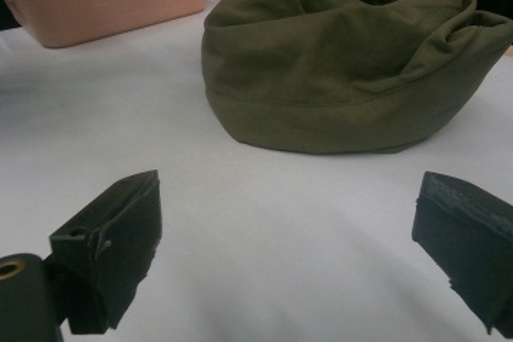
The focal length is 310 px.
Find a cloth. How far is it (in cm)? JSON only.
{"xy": [339, 79], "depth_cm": 19.9}
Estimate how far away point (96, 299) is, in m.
0.07
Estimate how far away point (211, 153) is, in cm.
23.1
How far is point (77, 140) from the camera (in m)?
0.25
